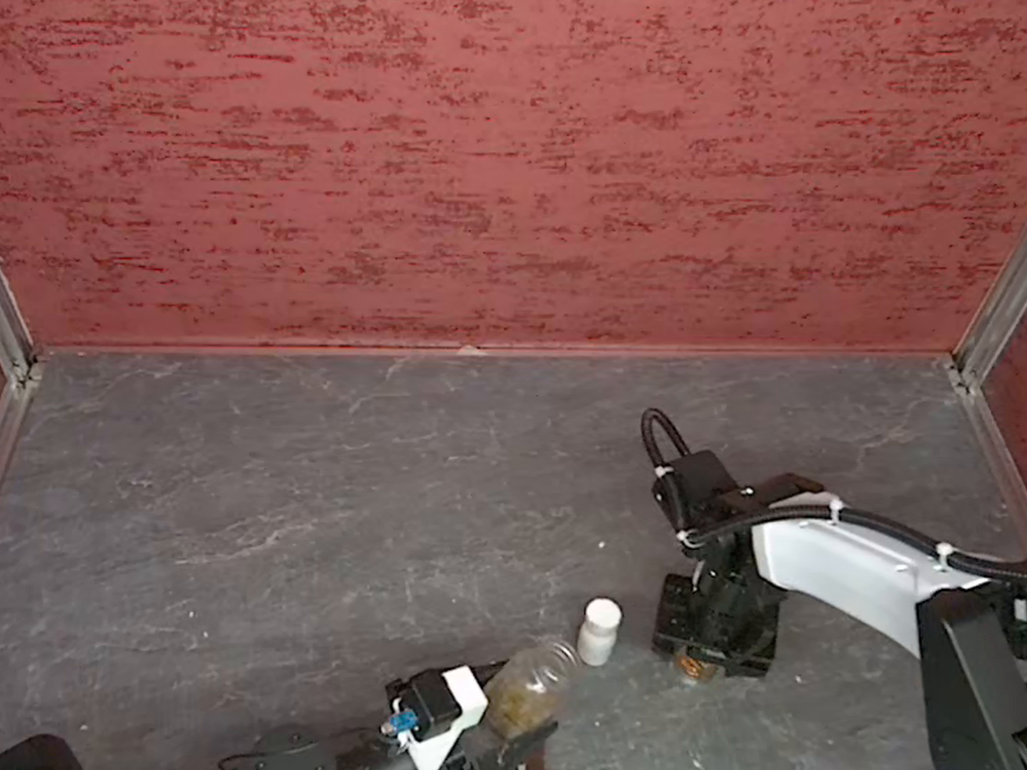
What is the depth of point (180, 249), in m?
1.15
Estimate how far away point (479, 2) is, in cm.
91.3
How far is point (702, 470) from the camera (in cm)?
82.7
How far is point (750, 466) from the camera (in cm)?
114.8
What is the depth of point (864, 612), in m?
0.63
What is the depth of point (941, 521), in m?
1.07
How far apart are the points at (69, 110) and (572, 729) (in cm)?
78.6
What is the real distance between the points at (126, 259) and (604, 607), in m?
0.68
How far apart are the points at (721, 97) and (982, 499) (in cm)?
52.7
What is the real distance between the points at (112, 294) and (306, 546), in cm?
41.0
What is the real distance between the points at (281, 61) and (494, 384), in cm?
44.4
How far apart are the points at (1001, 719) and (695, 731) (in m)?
0.44
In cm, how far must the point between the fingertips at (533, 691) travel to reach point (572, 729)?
20.0
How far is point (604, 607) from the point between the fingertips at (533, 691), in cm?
20.1
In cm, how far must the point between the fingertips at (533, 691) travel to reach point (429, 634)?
25.4
